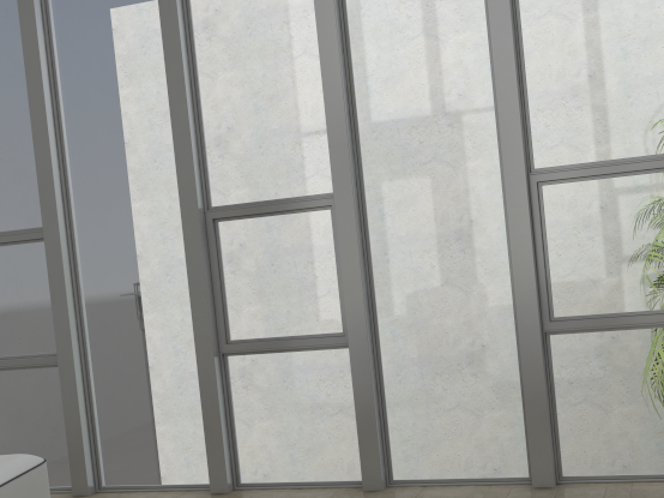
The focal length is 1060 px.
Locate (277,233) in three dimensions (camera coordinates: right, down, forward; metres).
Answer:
(-0.31, -0.09, 5.96)

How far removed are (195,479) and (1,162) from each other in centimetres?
227

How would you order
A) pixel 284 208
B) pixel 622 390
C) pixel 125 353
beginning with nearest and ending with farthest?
pixel 622 390 → pixel 284 208 → pixel 125 353

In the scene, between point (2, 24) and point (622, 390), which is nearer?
point (622, 390)

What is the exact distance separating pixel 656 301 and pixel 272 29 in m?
2.51

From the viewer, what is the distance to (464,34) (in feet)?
18.3

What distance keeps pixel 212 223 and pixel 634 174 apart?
90.7 inches

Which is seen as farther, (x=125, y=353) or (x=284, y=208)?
(x=125, y=353)

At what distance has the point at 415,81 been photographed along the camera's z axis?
5.68 meters

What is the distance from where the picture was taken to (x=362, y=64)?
5765mm

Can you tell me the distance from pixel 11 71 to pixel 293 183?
1.94 m

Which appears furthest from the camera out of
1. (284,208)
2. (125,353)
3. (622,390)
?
(125,353)

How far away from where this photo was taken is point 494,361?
560cm

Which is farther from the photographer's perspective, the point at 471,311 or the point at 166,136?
the point at 166,136

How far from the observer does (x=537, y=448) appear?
544 centimetres

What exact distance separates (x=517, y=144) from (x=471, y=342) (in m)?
1.06

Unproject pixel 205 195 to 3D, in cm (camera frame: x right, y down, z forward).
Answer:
(-72, -31, 606)

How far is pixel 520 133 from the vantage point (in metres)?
5.41

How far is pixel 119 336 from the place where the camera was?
629cm

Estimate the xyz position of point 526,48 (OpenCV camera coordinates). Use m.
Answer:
(0.99, -1.02, 5.49)

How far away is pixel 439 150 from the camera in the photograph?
565 centimetres

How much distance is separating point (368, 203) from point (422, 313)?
0.66 m

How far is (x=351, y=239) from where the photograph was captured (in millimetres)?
5702
